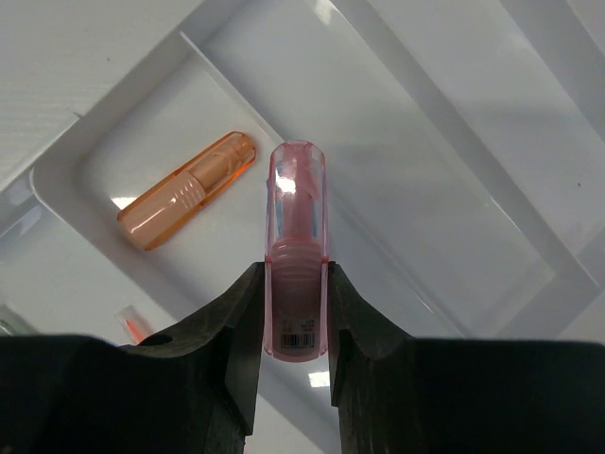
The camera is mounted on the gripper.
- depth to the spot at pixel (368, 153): 22 cm.
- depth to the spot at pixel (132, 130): 20 cm.
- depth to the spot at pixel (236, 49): 21 cm.
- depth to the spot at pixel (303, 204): 14 cm.
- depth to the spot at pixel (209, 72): 20 cm.
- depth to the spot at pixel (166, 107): 21 cm.
